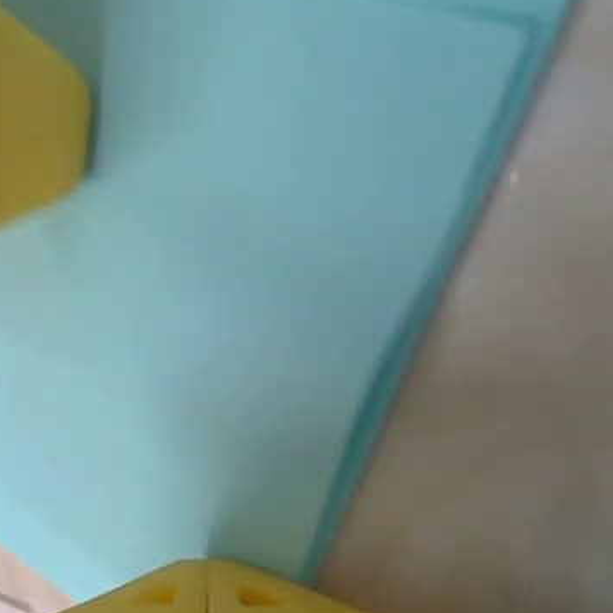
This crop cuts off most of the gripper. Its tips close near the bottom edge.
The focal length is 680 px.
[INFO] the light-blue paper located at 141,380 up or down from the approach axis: up
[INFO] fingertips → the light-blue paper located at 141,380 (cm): 3.2
